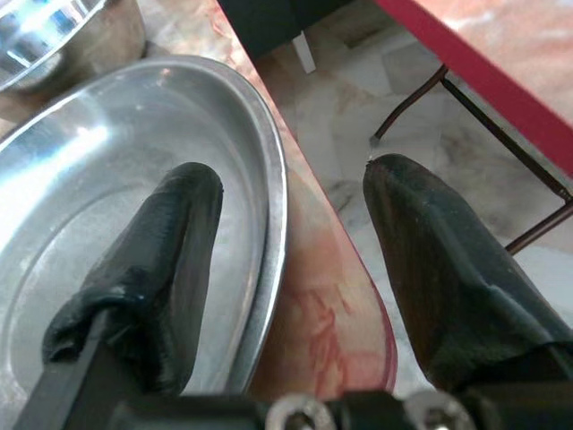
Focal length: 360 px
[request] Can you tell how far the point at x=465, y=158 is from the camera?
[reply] 90.3 cm
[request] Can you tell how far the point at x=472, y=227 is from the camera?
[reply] 6.2 cm
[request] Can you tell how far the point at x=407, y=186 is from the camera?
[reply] 7.6 cm
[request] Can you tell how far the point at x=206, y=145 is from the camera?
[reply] 16.1 cm
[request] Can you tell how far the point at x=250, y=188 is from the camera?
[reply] 13.7 cm
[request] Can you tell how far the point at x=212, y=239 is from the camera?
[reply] 9.6 cm
